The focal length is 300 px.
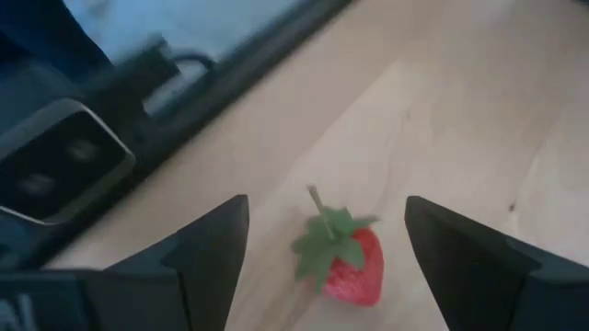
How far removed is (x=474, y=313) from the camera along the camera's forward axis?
0.073 metres

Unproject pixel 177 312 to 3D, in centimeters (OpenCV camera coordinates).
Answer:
(-2.6, 3.4, 6.7)

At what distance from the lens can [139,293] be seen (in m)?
0.052

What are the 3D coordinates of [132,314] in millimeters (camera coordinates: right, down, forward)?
(-27, 26, 50)

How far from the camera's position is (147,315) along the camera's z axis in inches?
2.15

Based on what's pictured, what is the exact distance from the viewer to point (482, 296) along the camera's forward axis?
7.0cm

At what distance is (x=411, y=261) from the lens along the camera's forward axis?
13.6 centimetres

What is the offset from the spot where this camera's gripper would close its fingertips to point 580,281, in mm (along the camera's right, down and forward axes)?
(43, 4, -54)

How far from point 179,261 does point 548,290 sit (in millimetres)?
74

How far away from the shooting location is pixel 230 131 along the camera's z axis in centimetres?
15.7

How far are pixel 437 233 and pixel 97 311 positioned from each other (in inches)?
3.29

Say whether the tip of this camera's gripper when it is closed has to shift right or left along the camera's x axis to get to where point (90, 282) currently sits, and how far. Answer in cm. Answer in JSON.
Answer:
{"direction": "left", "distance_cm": 3.9}

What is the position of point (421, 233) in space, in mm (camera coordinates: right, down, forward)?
(41, 23, 96)

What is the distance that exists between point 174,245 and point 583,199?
7.71 inches

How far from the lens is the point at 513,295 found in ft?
0.204

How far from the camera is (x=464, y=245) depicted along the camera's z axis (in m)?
0.076

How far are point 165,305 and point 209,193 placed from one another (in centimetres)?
8.5

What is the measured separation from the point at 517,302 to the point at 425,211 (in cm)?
3.6

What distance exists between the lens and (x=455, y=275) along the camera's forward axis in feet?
0.262
